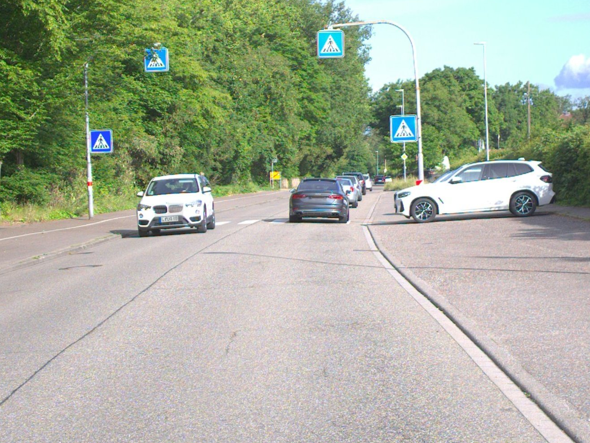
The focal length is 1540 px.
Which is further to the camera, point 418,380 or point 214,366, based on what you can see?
point 214,366

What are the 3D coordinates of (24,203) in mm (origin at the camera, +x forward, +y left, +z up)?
(52036, 9147, 600)

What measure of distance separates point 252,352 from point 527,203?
32.5m

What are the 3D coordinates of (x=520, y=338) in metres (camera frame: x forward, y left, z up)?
(12.94, -1.89, -0.97)

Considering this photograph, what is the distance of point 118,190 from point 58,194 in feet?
34.2

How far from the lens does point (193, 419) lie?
30.1 ft

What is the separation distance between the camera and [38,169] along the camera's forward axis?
54.0 m

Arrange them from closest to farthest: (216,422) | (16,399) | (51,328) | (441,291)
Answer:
(216,422) → (16,399) → (51,328) → (441,291)

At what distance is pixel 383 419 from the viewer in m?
9.16

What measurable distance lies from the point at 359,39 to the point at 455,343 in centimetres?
3473

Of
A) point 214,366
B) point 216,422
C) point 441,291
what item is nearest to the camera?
point 216,422

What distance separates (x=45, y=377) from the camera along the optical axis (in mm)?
11311

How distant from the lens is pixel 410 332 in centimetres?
1379

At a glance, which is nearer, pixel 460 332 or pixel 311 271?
pixel 460 332

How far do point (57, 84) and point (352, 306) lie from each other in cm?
3564

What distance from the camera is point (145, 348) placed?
42.3ft

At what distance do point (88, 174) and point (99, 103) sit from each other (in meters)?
3.12

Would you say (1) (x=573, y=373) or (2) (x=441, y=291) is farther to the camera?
(2) (x=441, y=291)

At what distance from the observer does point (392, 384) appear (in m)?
10.6

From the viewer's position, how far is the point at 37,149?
182 ft

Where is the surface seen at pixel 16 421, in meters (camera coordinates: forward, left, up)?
(9.26, 1.68, -1.20)

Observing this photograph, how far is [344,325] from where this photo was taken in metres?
14.5

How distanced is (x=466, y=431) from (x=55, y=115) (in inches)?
1719
